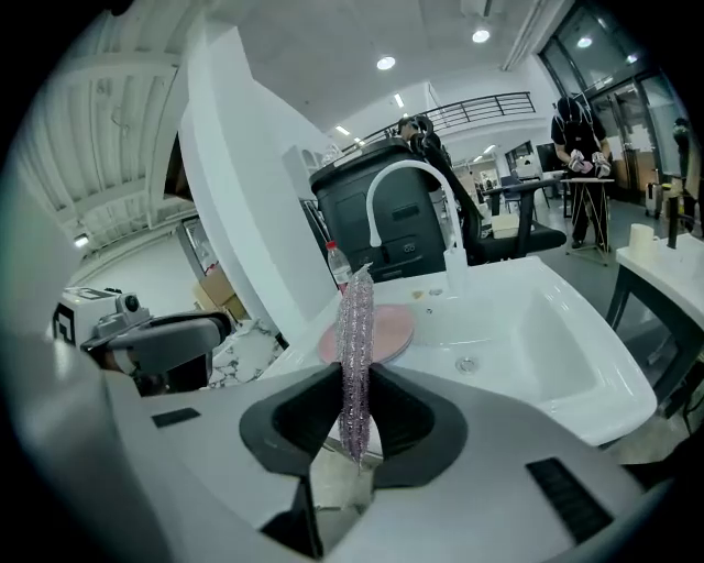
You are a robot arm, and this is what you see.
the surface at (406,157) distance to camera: 61.2 centimetres
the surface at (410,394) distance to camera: 6.5 centimetres
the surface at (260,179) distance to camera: 47.5 centimetres
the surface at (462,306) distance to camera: 36.7 centimetres
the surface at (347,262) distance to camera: 54.5 centimetres
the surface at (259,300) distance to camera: 132.2 centimetres
